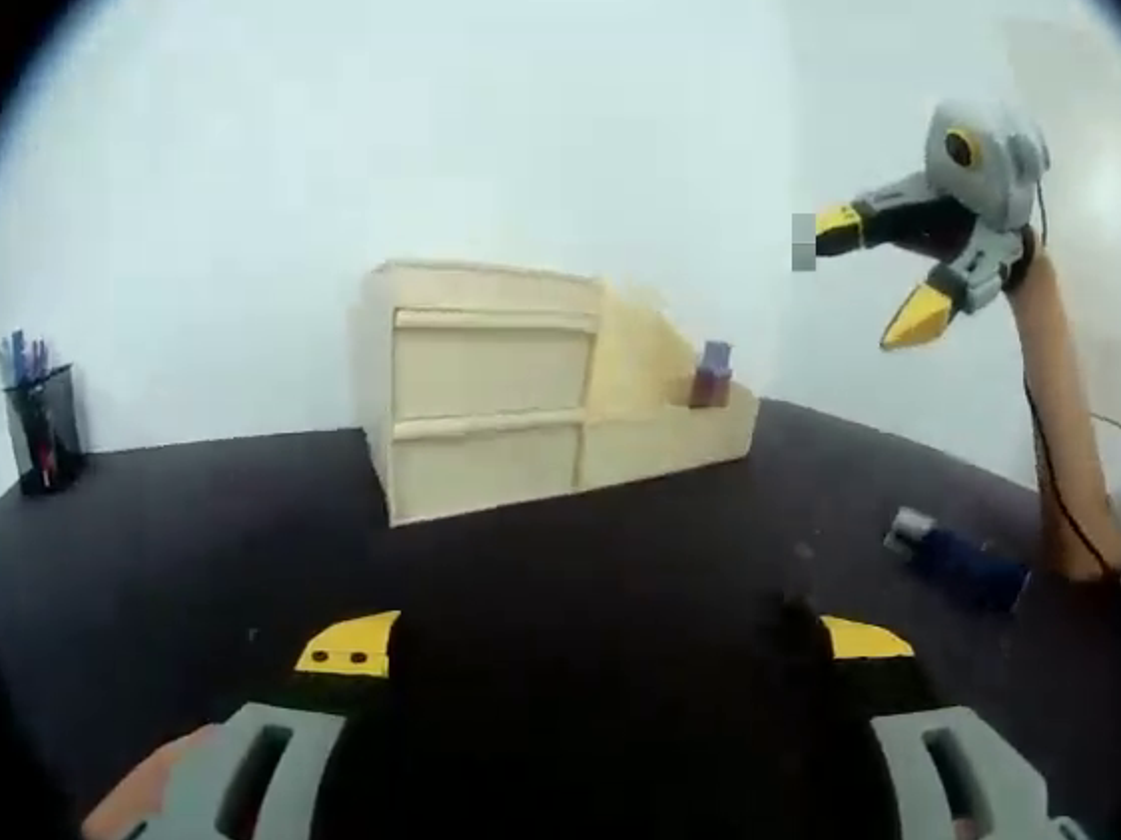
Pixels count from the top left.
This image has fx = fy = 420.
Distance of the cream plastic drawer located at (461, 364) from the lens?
22.2 cm.
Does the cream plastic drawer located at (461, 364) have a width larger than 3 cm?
Yes.
